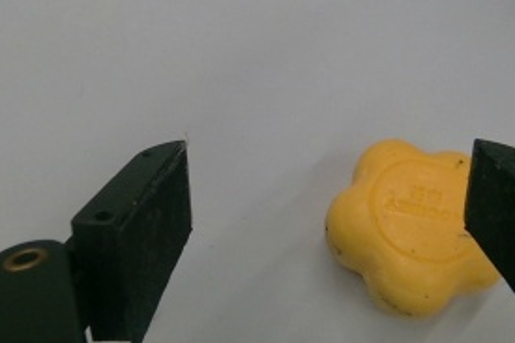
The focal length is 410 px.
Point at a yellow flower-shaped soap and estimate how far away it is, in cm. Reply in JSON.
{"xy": [405, 231], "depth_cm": 13.8}
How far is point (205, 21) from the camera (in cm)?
23.9
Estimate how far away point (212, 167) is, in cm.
19.0
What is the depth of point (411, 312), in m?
0.133
